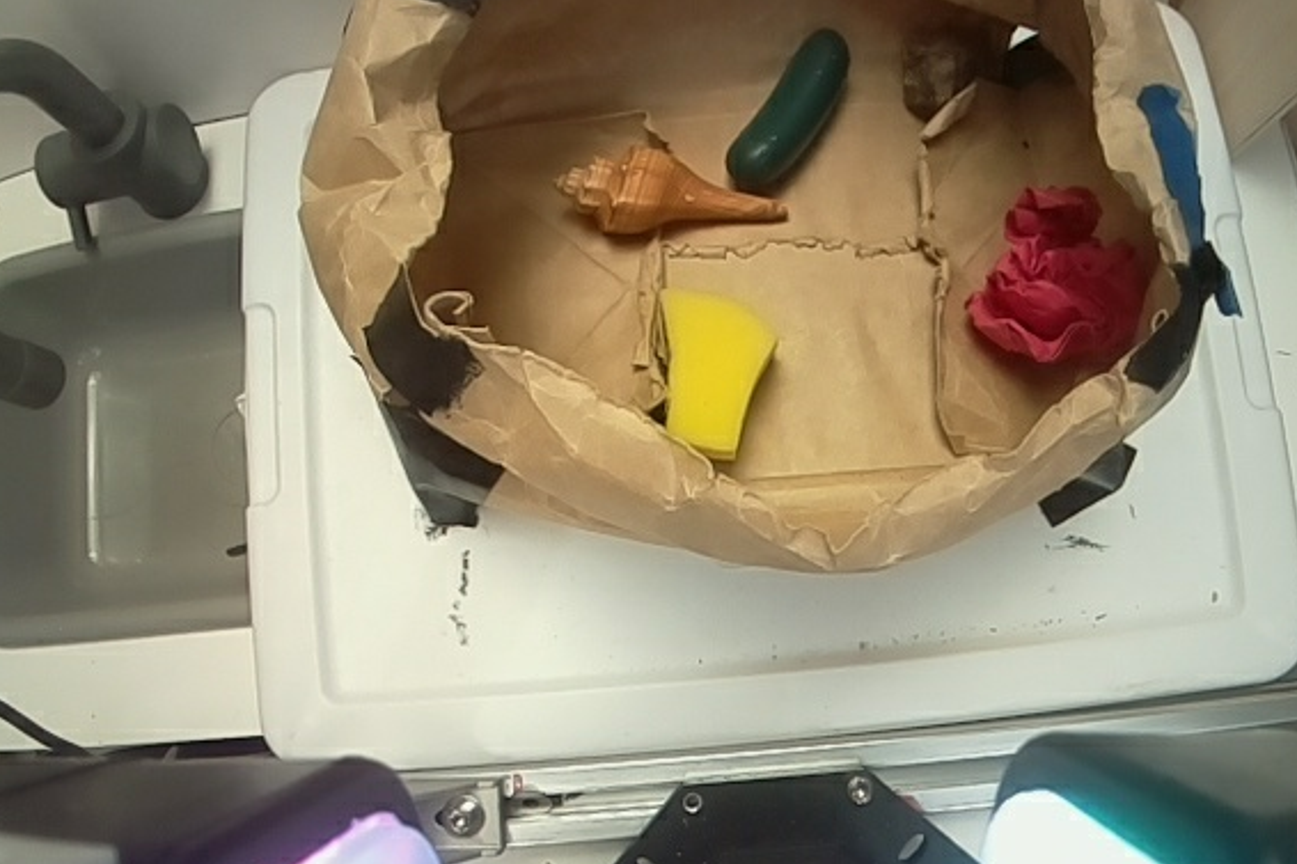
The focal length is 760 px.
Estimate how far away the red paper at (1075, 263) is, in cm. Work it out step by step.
Physical size ≈ 5.8 cm
Opposite edges: (1031, 363), (1100, 209)
Size in pixels = √((1100 − 1031)² + (363 − 209)²) = 169 px
Depth = focal length × physical size ÷ size in pixels = 760 × 5.8 ÷ 169 = 26.1 cm
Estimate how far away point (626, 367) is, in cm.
28.4
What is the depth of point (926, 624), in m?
0.280
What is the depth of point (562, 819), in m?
0.279
